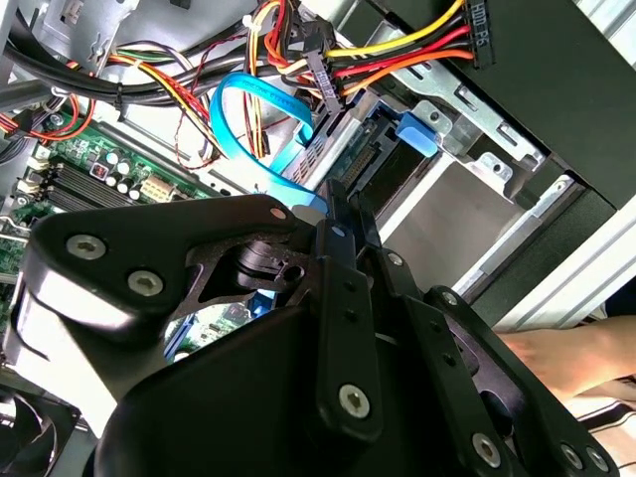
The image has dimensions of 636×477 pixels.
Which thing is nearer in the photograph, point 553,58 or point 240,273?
point 240,273

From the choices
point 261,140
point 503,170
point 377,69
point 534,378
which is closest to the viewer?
point 534,378

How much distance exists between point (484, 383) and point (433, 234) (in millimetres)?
145

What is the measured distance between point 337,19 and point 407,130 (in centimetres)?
4.6

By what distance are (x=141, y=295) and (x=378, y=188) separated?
117mm

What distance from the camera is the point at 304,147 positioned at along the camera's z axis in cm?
21.6

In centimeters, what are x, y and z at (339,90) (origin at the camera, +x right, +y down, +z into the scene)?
(0.7, -4.8, 12.9)

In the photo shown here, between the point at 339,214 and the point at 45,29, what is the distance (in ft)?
0.651

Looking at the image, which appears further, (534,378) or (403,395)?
(534,378)

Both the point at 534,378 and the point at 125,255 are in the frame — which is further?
the point at 534,378

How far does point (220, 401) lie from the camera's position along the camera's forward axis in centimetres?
6.2

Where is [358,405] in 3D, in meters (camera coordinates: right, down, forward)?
(0.007, 0.028, 0.064)

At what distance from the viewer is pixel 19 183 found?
26.9 cm

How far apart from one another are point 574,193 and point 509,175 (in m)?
0.025

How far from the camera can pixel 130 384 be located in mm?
65

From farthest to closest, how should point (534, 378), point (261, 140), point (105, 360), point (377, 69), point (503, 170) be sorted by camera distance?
point (261, 140)
point (503, 170)
point (377, 69)
point (534, 378)
point (105, 360)

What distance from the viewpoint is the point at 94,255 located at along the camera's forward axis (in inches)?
2.74

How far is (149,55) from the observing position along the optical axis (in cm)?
24.9

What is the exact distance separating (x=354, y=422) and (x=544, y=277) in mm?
142

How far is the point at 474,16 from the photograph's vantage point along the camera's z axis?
107mm

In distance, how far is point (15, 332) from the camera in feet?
0.236

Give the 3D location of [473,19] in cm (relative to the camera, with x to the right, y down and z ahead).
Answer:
(4.3, -6.0, 10.7)

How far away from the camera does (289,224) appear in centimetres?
11.2
